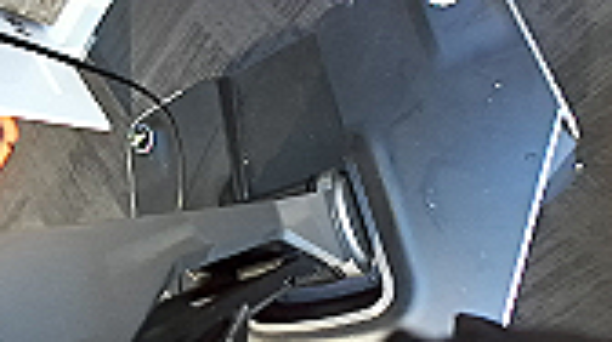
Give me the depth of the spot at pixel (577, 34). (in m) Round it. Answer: 0.40 m
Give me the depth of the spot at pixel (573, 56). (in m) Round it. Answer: 0.40 m
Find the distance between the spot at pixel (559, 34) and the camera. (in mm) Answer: 407 mm
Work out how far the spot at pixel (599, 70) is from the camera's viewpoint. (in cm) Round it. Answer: 39 cm
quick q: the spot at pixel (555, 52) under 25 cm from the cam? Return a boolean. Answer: false
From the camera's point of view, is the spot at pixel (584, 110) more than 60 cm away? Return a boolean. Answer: false
